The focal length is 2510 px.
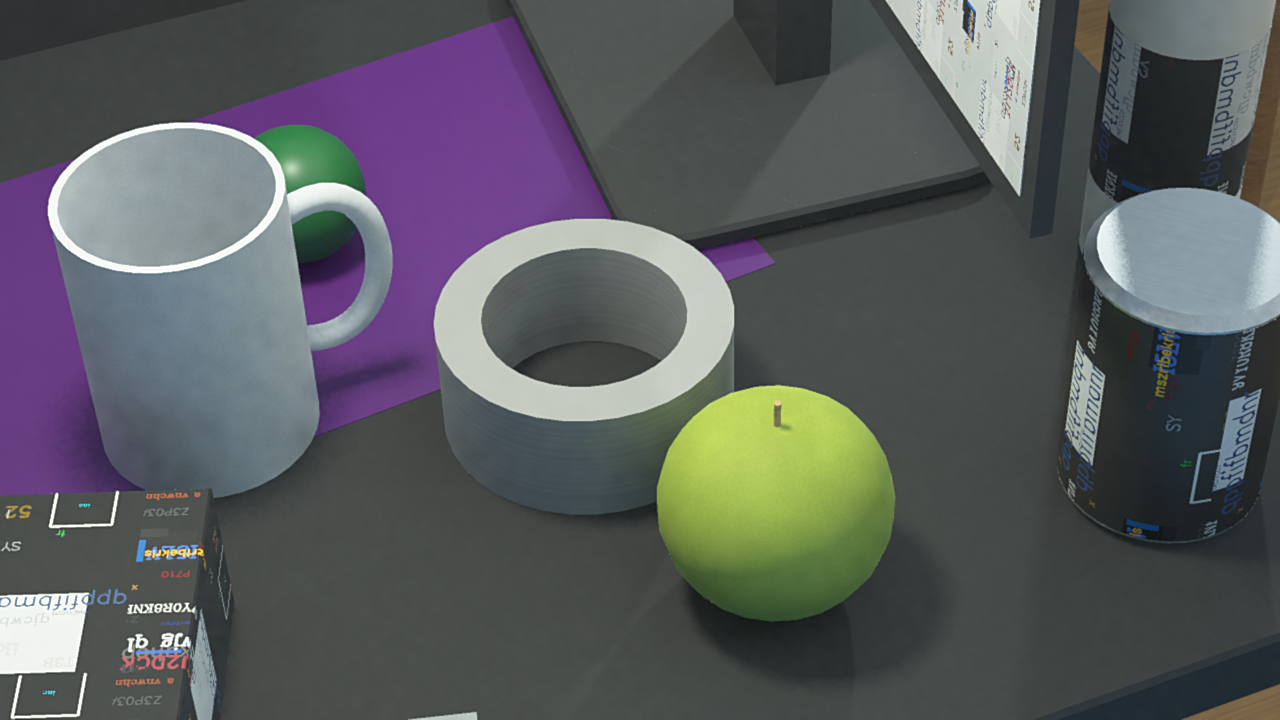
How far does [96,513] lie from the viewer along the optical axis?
33.13 inches

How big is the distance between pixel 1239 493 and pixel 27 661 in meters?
0.419

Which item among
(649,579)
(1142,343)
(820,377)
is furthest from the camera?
(820,377)

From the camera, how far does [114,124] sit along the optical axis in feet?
3.586

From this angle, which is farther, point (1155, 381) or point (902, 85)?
point (902, 85)

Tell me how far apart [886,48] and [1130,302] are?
0.981ft

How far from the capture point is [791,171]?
1.043 m

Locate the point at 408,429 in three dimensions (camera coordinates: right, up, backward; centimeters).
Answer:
(-8.8, -2.6, -95.2)

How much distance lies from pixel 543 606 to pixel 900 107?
30.6 cm

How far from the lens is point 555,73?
3.595 ft

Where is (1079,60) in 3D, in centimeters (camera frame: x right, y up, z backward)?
(19.4, 13.2, -111.1)

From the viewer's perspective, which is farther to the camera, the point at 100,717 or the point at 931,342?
the point at 931,342

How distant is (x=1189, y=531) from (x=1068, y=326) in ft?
0.402

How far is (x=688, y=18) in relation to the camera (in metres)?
1.123

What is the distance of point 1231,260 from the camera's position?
2.774 feet

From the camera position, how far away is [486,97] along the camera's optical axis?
1.101 meters

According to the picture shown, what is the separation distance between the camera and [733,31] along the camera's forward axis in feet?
3.659
